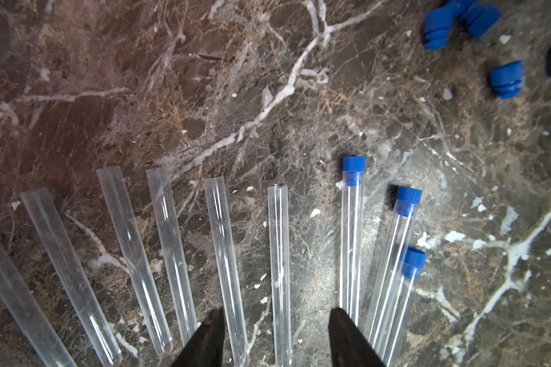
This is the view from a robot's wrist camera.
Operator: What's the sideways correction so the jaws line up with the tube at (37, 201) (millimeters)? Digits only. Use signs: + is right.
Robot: -186
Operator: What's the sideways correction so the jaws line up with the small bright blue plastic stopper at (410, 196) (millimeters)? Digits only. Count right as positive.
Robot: 98
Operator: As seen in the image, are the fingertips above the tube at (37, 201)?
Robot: no
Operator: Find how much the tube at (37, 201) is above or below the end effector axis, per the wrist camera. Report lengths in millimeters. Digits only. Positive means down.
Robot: -4
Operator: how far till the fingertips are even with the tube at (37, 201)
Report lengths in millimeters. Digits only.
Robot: 90
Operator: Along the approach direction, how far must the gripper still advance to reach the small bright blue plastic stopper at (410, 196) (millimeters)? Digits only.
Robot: 79
